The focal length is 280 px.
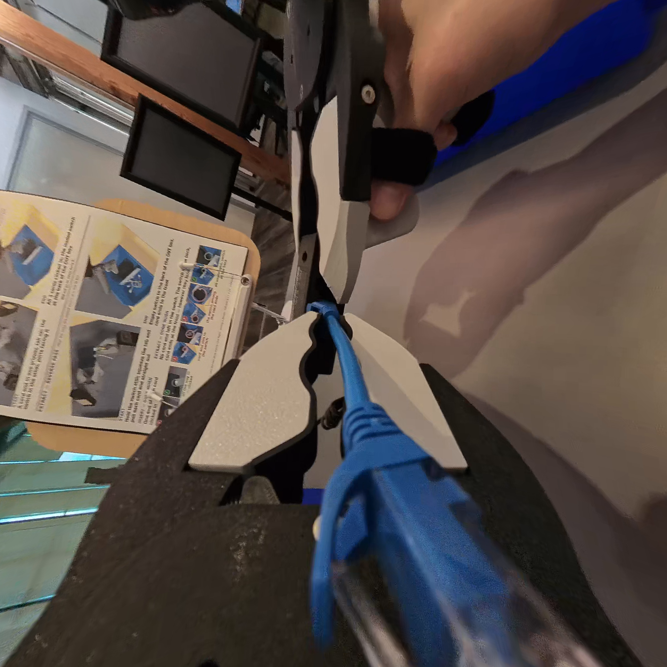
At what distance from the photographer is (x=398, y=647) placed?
38mm

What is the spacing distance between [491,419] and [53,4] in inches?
236.79

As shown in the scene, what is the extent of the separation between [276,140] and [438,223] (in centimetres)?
395.5

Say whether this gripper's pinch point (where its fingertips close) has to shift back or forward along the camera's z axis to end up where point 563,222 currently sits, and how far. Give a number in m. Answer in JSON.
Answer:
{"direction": "forward", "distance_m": 0.068}

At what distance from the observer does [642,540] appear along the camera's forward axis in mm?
150

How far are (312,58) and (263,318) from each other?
294.5 cm

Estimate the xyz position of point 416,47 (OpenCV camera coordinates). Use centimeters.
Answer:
(3.5, -12.2, 11.9)

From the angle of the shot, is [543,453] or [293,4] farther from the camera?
[543,453]

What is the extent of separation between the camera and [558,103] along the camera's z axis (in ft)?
0.765

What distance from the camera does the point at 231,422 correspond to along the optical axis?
0.240ft

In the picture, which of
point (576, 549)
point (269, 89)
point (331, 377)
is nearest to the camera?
point (576, 549)

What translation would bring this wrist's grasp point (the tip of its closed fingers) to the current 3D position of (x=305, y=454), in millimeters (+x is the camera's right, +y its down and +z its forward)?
(-7, 39, -73)

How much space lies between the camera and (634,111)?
0.191 metres

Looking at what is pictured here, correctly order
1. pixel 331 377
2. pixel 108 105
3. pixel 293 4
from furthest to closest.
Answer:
pixel 108 105 > pixel 331 377 > pixel 293 4

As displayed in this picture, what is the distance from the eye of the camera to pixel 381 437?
64 mm

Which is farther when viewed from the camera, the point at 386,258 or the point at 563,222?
the point at 386,258

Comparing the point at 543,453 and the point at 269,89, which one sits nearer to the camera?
the point at 543,453

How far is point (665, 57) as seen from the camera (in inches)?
7.24

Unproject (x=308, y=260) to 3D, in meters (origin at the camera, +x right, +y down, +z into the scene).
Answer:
(-0.015, -0.045, 0.171)

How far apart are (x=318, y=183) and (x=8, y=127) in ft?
14.835

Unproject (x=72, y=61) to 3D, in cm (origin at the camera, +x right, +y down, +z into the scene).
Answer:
(-187.8, -195.6, 201.3)

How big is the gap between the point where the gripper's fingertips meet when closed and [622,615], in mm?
223

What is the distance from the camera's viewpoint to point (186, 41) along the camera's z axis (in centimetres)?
66.9

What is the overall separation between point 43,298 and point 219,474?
1.534ft

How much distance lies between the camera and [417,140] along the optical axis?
0.417 feet

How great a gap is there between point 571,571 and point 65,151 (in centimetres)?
459.8

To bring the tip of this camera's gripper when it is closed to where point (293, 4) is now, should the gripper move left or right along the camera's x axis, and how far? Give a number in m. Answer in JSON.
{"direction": "left", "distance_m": 0.019}
